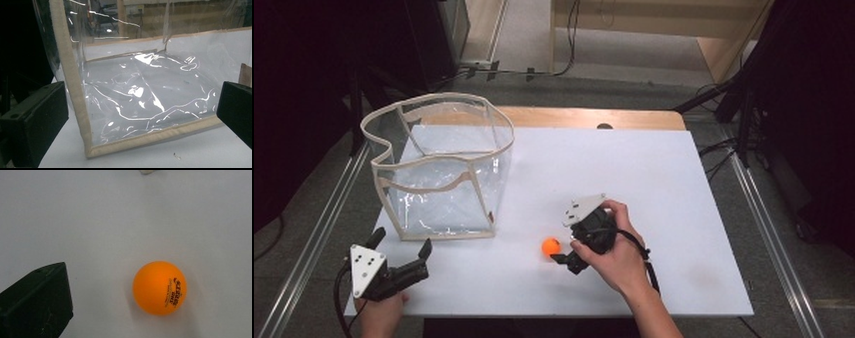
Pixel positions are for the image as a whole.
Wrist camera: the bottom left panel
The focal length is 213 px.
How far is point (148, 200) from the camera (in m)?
0.211
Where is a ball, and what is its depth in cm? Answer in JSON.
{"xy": [160, 287], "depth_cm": 14.3}
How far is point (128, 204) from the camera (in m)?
0.209
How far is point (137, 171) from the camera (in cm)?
22.4
